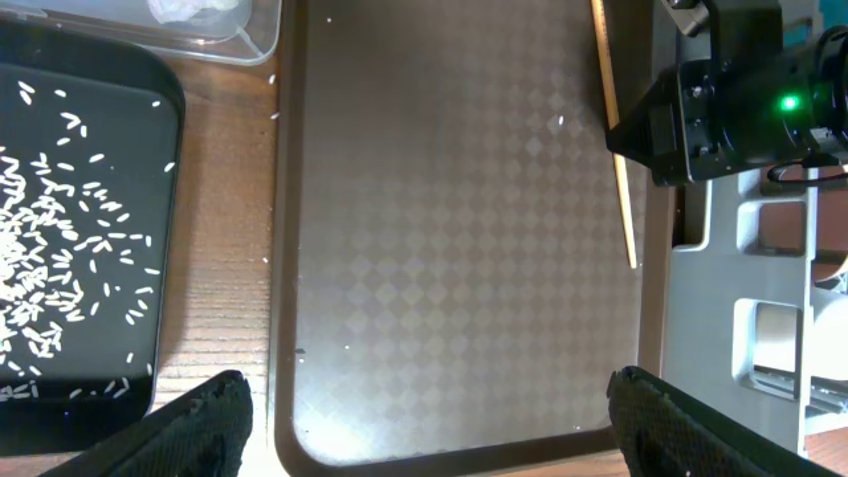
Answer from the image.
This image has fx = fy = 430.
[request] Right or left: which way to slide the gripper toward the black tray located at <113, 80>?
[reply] left
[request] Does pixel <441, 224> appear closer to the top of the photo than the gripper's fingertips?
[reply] yes
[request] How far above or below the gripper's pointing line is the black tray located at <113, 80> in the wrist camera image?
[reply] up 4.9 cm
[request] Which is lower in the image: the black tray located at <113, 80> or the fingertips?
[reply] the fingertips
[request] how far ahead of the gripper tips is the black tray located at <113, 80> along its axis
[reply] 16.5 cm
